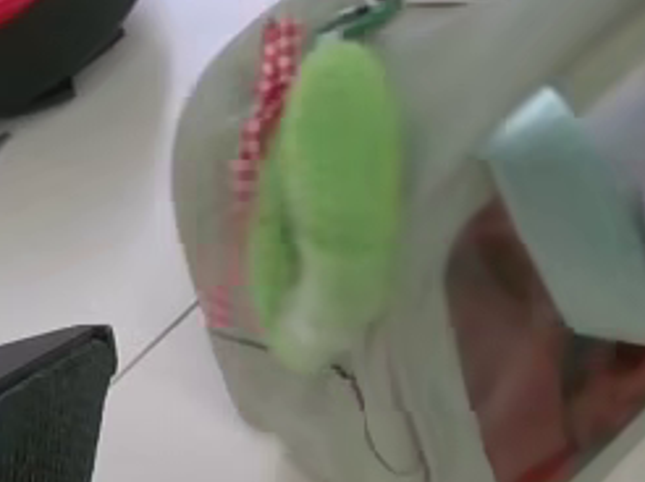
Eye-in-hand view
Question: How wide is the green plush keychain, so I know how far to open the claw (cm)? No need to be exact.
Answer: Something like 3 cm.

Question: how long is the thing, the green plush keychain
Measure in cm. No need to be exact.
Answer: Estimated 7 cm.

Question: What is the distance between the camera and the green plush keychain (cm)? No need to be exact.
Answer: Around 19 cm.

